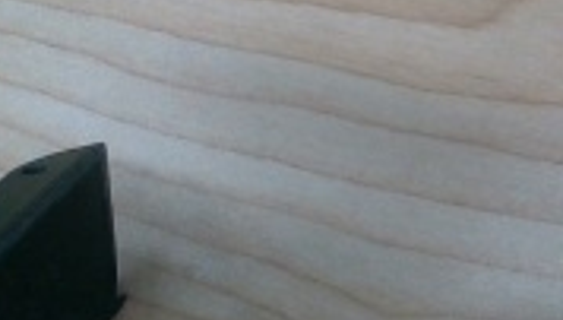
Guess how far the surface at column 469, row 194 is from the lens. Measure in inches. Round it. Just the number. 4
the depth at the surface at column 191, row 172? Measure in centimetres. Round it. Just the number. 11
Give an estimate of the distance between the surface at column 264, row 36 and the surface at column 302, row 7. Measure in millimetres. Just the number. 9
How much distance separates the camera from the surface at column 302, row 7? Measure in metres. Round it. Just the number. 0.12
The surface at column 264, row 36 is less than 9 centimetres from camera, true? No
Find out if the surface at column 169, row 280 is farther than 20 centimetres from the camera No
